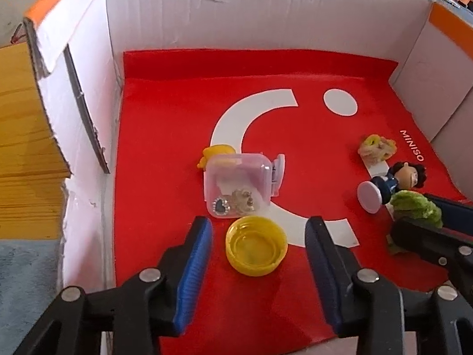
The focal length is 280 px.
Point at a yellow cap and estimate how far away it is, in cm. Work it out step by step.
Position in the image: (255, 246)
Endpoints: (225, 246), (287, 246)
Size in the image = 287 - 225 = 62 px
True size: about 3.1 cm
Depth = focal length * true size / size in the image = 280 * 3.1 / 62 = 14.0 cm
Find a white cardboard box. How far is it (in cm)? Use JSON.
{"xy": [257, 3], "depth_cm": 18.6}
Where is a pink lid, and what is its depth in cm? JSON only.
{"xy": [238, 185], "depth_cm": 14.3}
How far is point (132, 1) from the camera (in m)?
0.157
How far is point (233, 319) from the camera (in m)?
0.114
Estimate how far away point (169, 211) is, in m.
0.146
